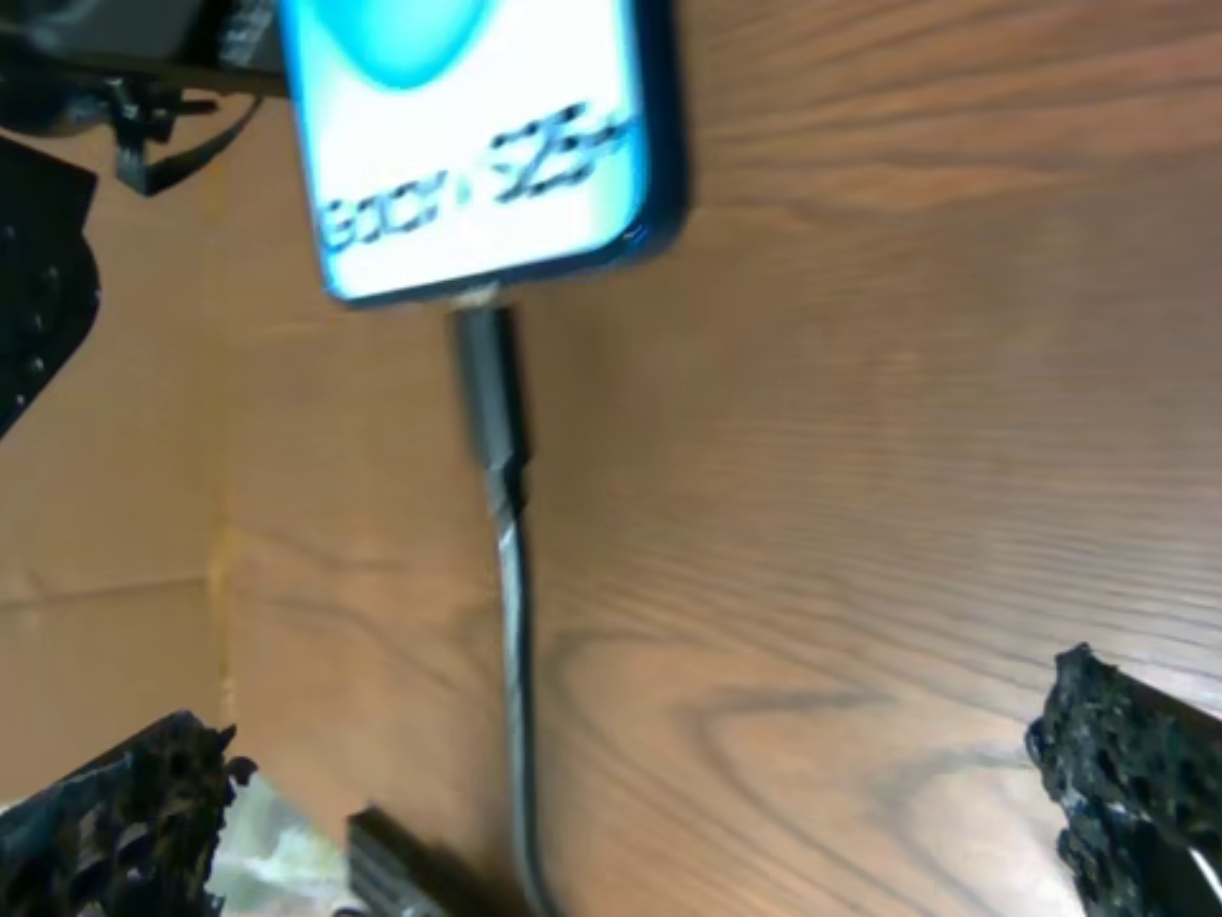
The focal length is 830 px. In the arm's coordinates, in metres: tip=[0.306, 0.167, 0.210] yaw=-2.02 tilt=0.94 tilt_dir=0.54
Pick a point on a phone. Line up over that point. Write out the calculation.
Phone: at (490, 115)
Where the gripper would land: (1168, 590)
Gap right in the image ≈ -0.013 m
Gap up in the image ≈ 0.078 m
Image right, in the arm's axes = (cos(yaw), sin(yaw)) = (cos(-2.02), sin(-2.02)) = (-0.434, -0.901)
Image up, in the arm's axes = (-sin(yaw), cos(yaw)) = (0.901, -0.434)
Move = gap right × image right + gap up × image up = -0.013 × (-0.434, -0.901) + 0.078 × (0.901, -0.434) = (0.076, -0.022) m
Goal = tip + move = (0.306, 0.167) + (0.076, -0.022) = (0.382, 0.145) m
Length of the move = √(0.076² + (-0.022)²) = 0.079 m
Lined up to begin with (within 0.02 m)? 0.079 ≥ 0.02, so no
